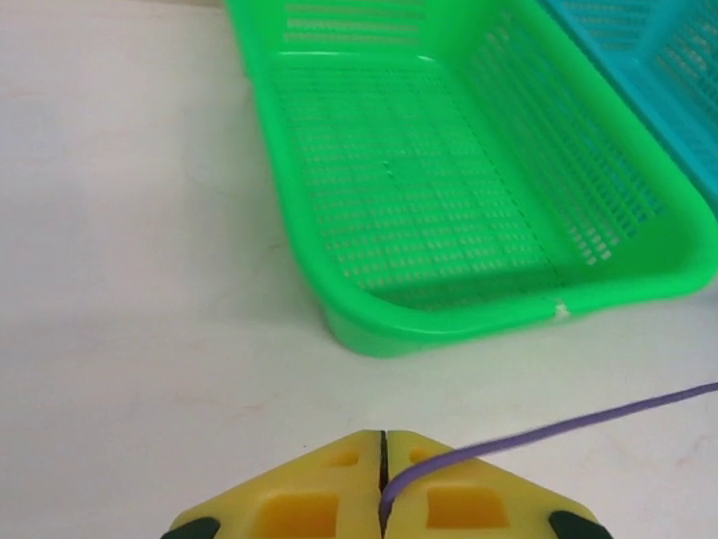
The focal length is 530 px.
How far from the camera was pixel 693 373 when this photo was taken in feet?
1.189

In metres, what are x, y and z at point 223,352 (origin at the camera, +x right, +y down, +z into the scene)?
(-0.076, 0.047, 0.299)

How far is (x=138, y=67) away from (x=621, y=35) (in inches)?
20.44

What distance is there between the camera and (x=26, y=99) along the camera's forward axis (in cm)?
37.9

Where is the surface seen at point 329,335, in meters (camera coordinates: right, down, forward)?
(-0.018, 0.040, 0.320)

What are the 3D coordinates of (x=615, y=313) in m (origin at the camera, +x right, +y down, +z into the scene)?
(0.189, 0.032, 0.379)

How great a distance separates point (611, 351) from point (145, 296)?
0.307m

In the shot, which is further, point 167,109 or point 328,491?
point 167,109

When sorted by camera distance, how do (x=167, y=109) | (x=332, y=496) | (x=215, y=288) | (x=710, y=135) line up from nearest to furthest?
(x=332, y=496) < (x=215, y=288) < (x=167, y=109) < (x=710, y=135)

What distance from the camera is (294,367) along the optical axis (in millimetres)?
303

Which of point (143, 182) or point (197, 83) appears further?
point (197, 83)

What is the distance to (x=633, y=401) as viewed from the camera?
33.8cm

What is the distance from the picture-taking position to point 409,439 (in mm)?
87

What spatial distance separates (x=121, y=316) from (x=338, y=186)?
17.3 cm

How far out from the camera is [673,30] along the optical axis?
1.891 ft

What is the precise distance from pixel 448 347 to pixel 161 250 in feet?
0.622

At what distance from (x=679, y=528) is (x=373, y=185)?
292 millimetres

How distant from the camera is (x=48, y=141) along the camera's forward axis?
0.362 meters

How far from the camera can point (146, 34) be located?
0.453 metres

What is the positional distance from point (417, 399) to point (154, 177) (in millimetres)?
230

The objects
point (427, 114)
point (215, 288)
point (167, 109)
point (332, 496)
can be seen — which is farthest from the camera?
point (427, 114)

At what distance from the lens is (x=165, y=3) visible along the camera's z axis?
49.0 cm

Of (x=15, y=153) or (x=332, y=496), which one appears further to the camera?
(x=15, y=153)
